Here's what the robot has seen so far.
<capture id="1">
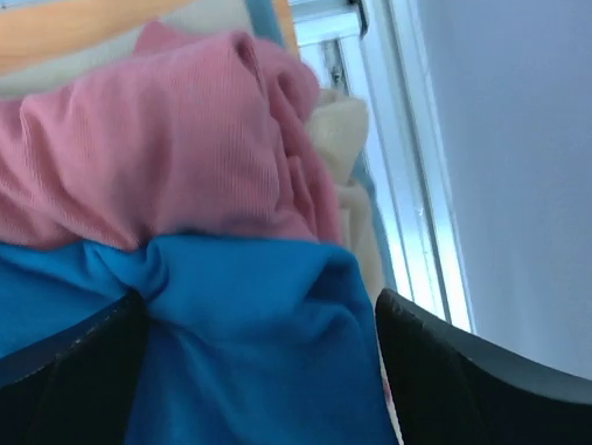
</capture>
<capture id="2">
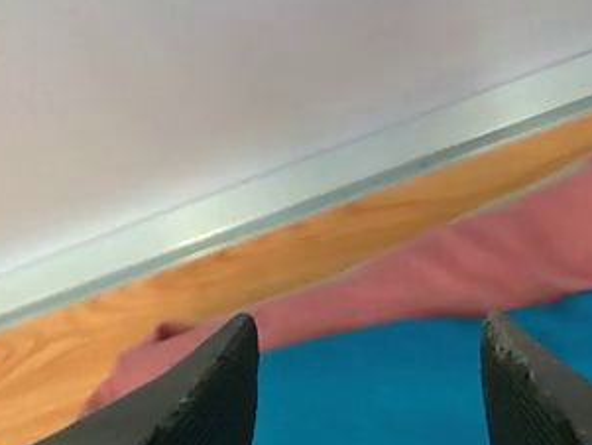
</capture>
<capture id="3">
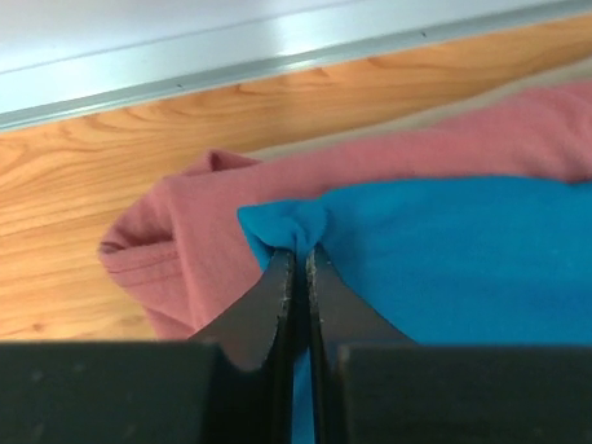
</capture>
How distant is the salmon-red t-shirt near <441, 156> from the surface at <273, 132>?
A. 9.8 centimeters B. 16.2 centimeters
A

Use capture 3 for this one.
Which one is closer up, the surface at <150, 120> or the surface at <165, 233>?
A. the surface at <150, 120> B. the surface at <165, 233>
B

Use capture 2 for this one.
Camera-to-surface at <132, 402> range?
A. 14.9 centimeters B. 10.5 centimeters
B

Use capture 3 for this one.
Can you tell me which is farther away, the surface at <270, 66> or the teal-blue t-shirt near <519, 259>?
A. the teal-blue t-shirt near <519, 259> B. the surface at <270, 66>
B

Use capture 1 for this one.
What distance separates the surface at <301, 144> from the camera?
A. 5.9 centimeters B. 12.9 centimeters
B

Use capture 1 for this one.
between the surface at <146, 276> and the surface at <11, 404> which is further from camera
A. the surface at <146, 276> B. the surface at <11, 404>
A

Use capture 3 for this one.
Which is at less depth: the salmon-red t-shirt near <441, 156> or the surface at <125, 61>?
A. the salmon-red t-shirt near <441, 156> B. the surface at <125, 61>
A

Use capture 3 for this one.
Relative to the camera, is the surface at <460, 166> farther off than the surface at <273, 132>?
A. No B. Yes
A

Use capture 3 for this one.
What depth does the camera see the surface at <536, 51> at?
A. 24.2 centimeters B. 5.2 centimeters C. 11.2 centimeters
A

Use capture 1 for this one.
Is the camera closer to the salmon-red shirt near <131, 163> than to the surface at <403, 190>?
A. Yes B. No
A

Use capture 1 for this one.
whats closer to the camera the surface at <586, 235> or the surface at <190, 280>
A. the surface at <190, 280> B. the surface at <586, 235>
A

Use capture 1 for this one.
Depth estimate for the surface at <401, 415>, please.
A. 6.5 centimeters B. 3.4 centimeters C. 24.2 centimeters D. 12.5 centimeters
D

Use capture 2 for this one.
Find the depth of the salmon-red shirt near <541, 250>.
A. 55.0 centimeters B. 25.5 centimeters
B

